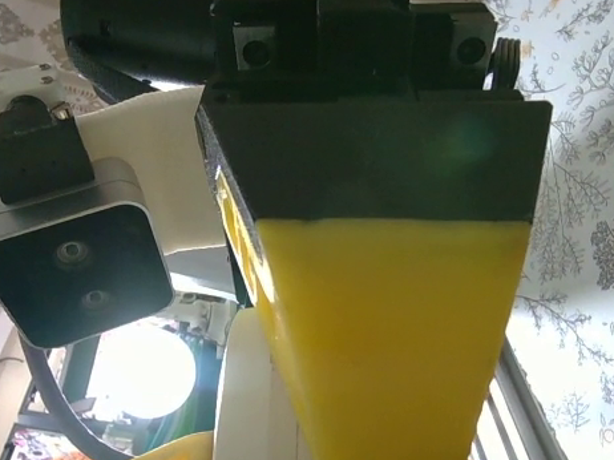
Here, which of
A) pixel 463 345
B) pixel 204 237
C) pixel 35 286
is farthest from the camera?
pixel 204 237

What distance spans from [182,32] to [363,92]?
86 millimetres

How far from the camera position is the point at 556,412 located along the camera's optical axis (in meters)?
0.337

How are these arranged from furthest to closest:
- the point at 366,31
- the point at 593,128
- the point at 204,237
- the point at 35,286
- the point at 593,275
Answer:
the point at 593,128 > the point at 593,275 > the point at 204,237 > the point at 35,286 > the point at 366,31

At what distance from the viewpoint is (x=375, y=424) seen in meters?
0.063

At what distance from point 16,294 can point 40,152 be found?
0.036m

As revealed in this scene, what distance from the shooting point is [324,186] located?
7.1 centimetres

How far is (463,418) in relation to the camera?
0.207 ft

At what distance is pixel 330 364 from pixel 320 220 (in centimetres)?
1.8

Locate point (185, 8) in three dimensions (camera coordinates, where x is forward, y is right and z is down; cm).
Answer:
(16.2, -3.7, -6.8)

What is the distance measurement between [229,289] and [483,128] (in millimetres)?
371

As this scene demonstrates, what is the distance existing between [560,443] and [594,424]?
1.21 inches

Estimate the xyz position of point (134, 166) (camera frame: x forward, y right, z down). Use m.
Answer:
(0.143, -0.047, -0.017)

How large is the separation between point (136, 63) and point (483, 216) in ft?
0.452

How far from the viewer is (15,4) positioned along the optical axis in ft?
2.004

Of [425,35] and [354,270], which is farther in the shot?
[425,35]

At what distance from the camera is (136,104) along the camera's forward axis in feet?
0.450

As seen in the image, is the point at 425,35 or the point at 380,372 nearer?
the point at 380,372

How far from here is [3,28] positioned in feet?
2.046

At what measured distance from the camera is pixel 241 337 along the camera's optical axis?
8.4 centimetres

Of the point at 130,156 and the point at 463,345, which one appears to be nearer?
the point at 463,345

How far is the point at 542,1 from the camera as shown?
0.465 m

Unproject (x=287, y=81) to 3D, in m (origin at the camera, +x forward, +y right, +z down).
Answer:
(0.108, -0.004, -0.030)
